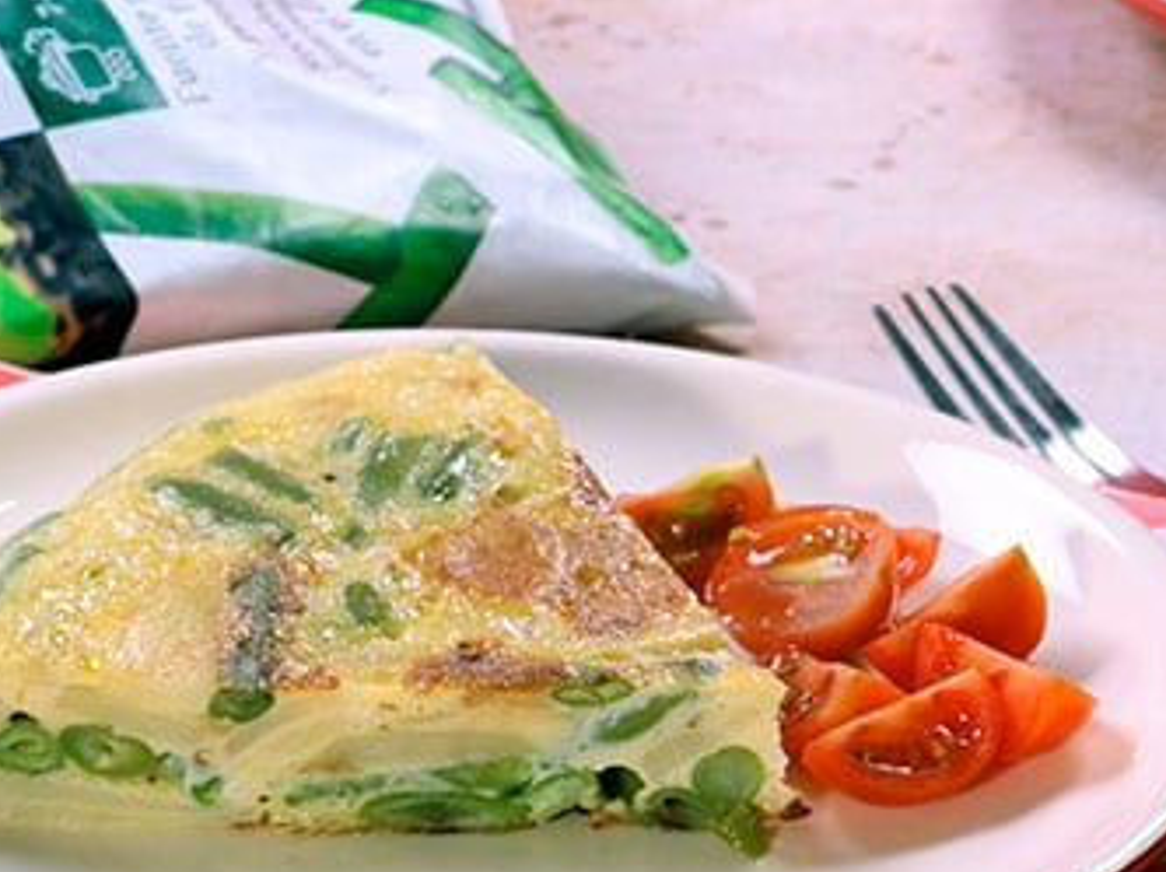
What's the camera's distance to the cherry tomato half seen at (915, 744) in centimeters? Just the number.
=> 74.1
